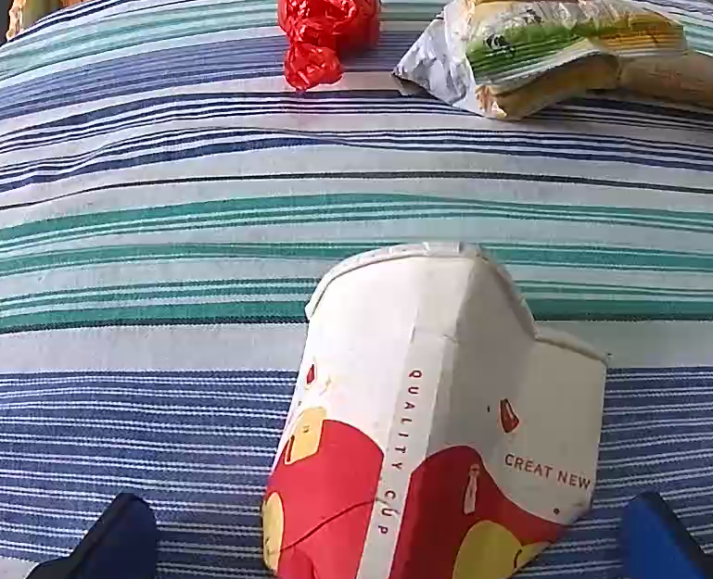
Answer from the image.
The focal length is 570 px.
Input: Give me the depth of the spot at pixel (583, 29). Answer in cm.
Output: Looks like 15.7 cm.
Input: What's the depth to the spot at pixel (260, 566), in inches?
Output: The camera is 4.1 in from the spot at pixel (260, 566).
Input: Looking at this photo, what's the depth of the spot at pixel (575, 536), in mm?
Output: 105 mm from the camera.
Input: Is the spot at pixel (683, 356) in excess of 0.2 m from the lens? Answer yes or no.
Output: no
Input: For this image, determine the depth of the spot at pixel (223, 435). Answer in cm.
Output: It's about 12.4 cm away.
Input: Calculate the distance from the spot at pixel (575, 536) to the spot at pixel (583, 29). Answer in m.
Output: About 0.148 m.
